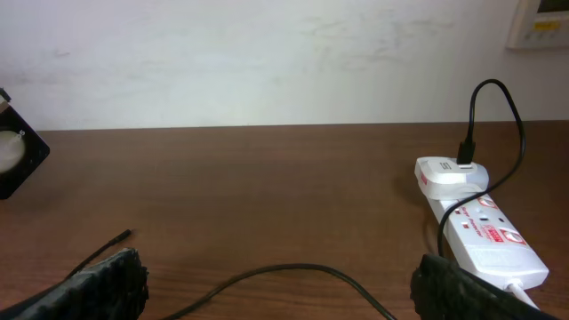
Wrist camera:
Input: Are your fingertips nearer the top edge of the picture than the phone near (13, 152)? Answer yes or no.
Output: no
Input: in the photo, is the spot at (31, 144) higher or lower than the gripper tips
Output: higher
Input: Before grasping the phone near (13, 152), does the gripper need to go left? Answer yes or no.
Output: yes
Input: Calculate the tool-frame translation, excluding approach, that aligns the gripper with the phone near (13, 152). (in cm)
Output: 26.7cm to the left, then 4.1cm down
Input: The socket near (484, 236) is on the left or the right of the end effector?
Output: right
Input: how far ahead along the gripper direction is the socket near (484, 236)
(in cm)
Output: approximately 15.8cm
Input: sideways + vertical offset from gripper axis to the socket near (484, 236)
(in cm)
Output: 20.2cm to the right, then 11.8cm down
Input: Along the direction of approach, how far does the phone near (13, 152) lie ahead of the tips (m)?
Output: approximately 0.187m
